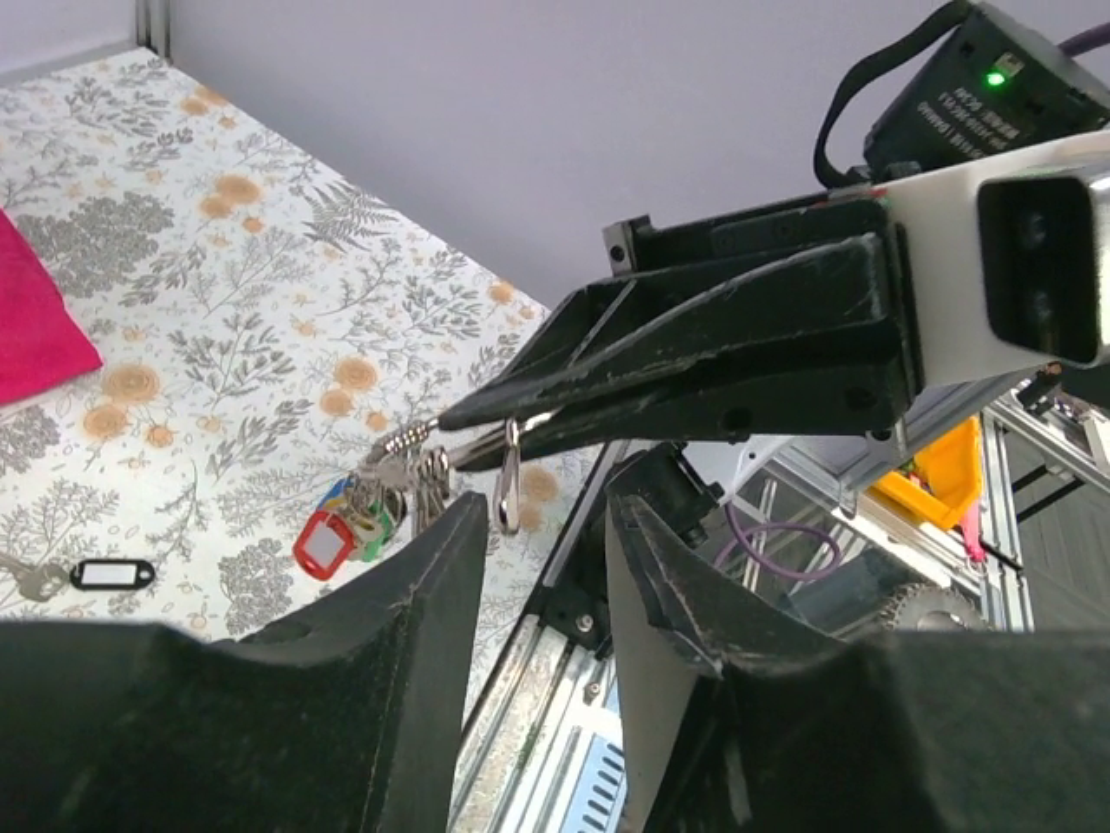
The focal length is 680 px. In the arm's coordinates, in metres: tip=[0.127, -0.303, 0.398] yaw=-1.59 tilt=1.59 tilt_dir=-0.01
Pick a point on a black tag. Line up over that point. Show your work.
Black tag: at (113, 573)
Spot straight below the gripper: (286, 830)
Gap right in the picture ≈ -0.150 m
Gap up in the picture ≈ 0.138 m
Picture right, in the arm's axes = (cos(yaw), sin(yaw)) = (cos(-1.59), sin(-1.59)) = (-0.019, -1.000)
Picture up, in the arm's axes = (-sin(yaw), cos(yaw)) = (1.000, -0.019)
Move = gap right · picture right + gap up · picture up = -0.150 · (-0.019, -1.000) + 0.138 · (1.000, -0.019) = (0.141, 0.147) m
Target = tip + move = (0.127, -0.303) + (0.141, 0.147) = (0.268, -0.156) m
Distance to move = √(0.141² + 0.147²) = 0.204 m
Lined up already (within 0.02 m)? 0.204 ≥ 0.02, so no
